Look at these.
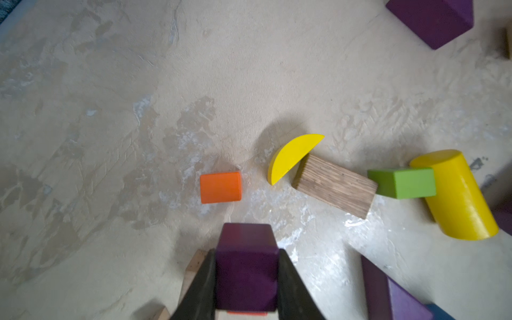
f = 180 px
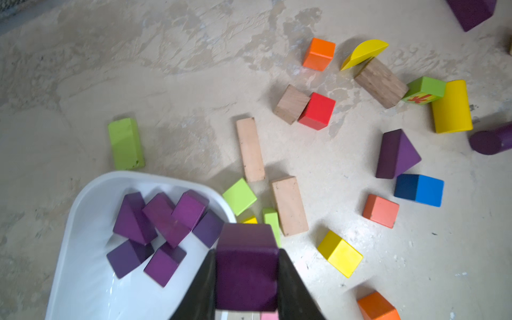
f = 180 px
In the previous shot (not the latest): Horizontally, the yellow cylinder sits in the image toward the right.
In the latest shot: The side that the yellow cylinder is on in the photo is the right.
